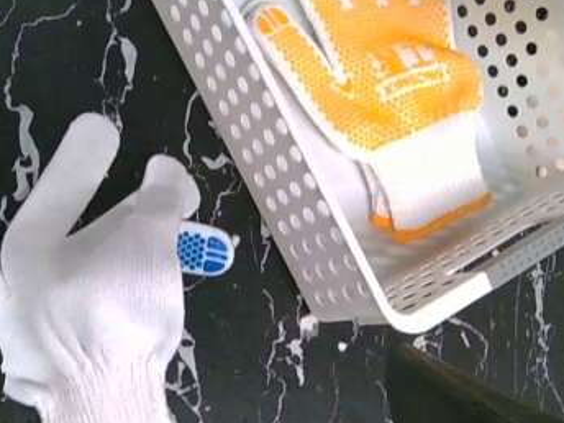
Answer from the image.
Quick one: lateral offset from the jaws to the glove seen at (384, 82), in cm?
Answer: 11.4 right
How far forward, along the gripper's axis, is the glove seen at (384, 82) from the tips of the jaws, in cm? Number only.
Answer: 26.1
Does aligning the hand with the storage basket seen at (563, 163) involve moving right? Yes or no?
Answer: yes
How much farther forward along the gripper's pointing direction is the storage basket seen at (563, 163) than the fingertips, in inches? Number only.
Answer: 9.5
